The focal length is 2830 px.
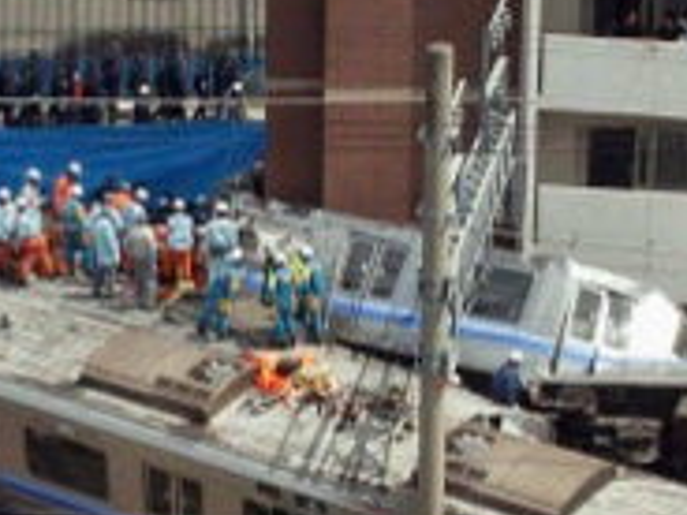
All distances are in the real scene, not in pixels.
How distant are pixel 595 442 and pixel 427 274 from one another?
30.6ft

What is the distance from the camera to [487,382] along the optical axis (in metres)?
37.4

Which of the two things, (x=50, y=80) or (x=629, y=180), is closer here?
(x=629, y=180)

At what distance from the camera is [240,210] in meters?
39.9

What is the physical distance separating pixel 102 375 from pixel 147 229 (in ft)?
10.3

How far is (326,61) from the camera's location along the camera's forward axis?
4019cm

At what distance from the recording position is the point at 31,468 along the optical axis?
119ft

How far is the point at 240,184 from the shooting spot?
4371cm

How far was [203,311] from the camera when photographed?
36.9m

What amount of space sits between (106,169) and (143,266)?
27.5 feet

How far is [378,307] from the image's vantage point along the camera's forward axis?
3759cm

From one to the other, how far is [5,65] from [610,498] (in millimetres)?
21631

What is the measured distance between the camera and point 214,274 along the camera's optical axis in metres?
36.6

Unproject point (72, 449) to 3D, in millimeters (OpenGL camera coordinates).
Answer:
(-3396, -2413, -35551)

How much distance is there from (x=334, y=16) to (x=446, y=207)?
12.9 metres

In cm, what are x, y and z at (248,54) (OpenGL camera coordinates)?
(-178, 380, -5305)

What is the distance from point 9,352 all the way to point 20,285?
74.7 inches

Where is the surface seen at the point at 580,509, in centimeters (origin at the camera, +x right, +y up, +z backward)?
(268, -284, -3194)

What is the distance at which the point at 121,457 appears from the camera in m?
35.0
